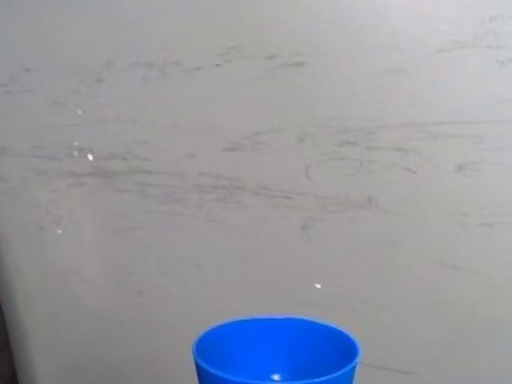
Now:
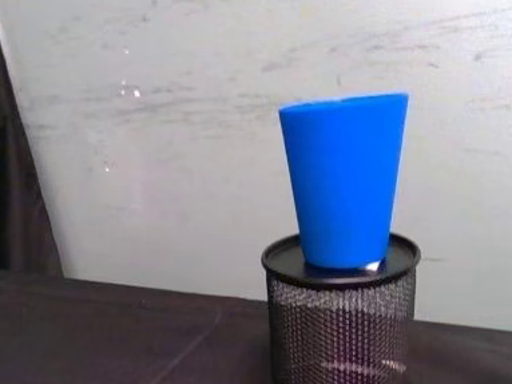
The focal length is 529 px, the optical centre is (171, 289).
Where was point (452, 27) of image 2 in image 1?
[433, 132]
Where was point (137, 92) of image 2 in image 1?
[90, 156]
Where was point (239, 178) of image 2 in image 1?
[198, 260]
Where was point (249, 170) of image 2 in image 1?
[208, 253]
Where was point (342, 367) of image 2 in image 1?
out of view
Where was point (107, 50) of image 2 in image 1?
[59, 107]
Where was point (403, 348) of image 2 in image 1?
out of view
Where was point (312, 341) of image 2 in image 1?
out of view
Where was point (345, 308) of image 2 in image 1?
out of view
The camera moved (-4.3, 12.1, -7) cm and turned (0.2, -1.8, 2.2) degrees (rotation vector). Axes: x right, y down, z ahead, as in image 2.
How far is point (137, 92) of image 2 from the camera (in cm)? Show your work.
Match in image 1: (90, 156)
Lens distortion: small
Without the rotation = (90, 156) rotated by (-0.2, 1.8, -2.2) degrees = (102, 161)
Parallax in y = 161 - 92 = 69 px
Pixels from centre = 161 - 289 = -128 px
Depth = (focal length * move down - pixels from centre * move ahead) / parallax = (529 * 12.1 - (-128) * (-7)) / 69 = (6400.9 - 896) / 69 = 5504.9 / 69 = 79.8 cm
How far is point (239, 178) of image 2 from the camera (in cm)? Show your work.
Match in image 1: (198, 260)
Lens distortion: small
Without the rotation = (198, 260) rotated by (-0.2, 1.8, -2.2) degrees = (214, 260)
Parallax in y = 260 - 178 = 82 px
Pixels from centre = 260 - 289 = -29 px
Depth = (focal length * move down - pixels from centre * move ahead) / parallax = (529 * 12.1 - (-29) * (-7)) / 82 = (6400.9 - 203) / 82 = 6197.9 / 82 = 75.6 cm
